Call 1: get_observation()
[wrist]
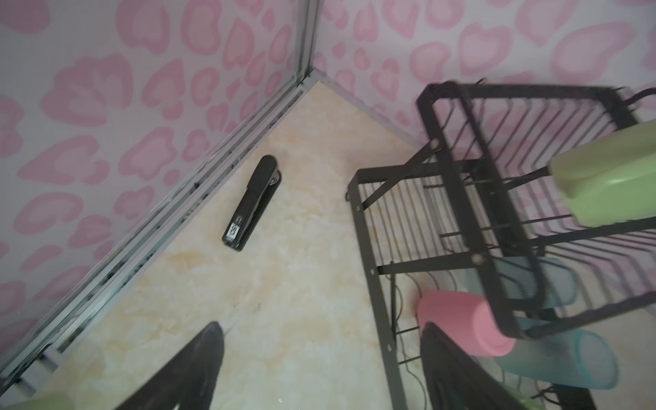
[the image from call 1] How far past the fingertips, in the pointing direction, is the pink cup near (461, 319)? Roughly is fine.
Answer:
about 0.13 m
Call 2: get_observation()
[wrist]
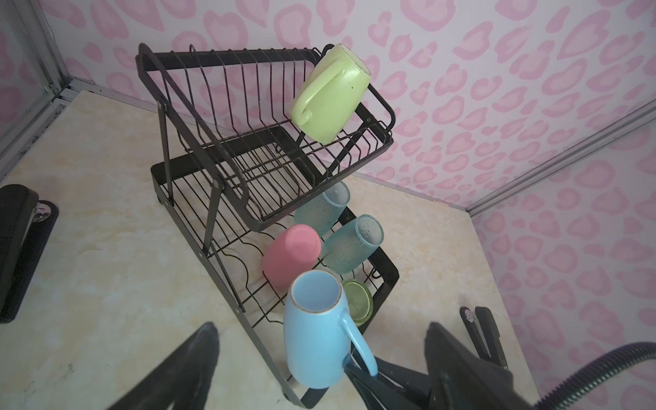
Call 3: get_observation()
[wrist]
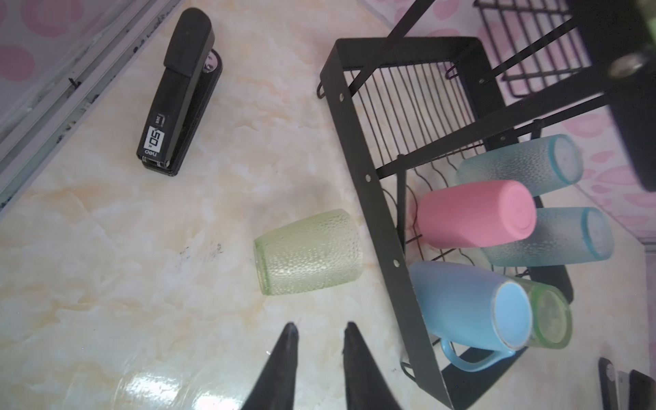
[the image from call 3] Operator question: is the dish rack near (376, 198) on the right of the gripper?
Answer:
yes
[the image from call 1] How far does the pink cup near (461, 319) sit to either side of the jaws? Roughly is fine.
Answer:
right: 0.18 m
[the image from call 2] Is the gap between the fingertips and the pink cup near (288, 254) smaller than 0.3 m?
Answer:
yes
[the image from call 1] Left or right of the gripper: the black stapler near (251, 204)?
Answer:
left
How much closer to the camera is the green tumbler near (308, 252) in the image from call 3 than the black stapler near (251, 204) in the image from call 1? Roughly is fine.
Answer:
0.14 m
